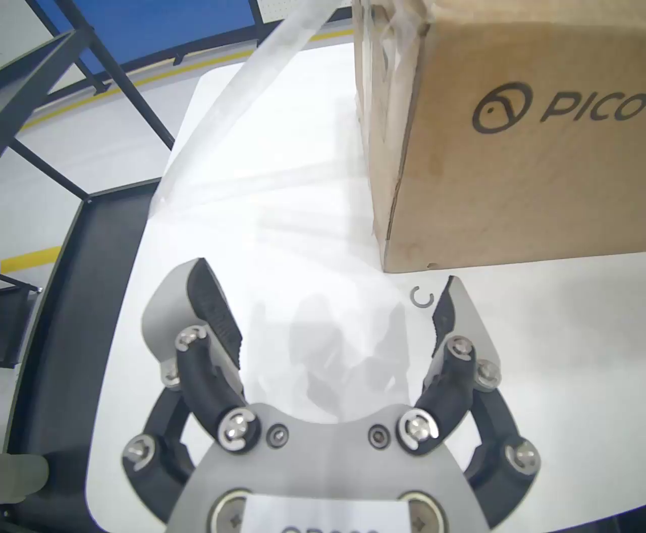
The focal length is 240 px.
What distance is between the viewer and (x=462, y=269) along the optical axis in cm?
19.8

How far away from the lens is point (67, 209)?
1275 mm

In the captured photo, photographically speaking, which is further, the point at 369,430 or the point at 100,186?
the point at 100,186

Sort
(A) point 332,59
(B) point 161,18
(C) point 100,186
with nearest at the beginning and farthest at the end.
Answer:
(A) point 332,59 < (C) point 100,186 < (B) point 161,18

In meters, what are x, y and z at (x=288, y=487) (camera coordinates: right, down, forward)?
(-0.009, 0.048, 0.049)

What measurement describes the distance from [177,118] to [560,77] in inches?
79.22

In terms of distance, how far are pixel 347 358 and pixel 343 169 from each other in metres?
0.192

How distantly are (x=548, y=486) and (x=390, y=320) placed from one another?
14.3cm

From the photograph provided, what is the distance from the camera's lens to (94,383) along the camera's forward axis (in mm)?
445

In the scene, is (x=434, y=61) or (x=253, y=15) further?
(x=253, y=15)

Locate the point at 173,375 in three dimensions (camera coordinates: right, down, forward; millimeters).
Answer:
(-54, 37, 80)

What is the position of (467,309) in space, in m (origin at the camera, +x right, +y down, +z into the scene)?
(0.058, 0.018, 0.102)

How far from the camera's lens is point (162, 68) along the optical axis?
185.2cm

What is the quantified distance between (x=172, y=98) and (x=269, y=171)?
2016 mm

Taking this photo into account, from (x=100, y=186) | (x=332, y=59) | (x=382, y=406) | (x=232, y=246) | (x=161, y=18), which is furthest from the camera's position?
(x=161, y=18)

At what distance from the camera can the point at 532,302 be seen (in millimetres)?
181

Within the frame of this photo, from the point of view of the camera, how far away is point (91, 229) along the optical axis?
2.063 feet

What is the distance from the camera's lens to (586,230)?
0.151 m

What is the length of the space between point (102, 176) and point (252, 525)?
76.59 inches

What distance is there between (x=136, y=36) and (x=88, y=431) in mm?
2582

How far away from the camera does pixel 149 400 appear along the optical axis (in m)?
0.185

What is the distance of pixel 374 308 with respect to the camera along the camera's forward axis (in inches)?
7.73

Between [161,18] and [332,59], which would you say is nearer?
[332,59]
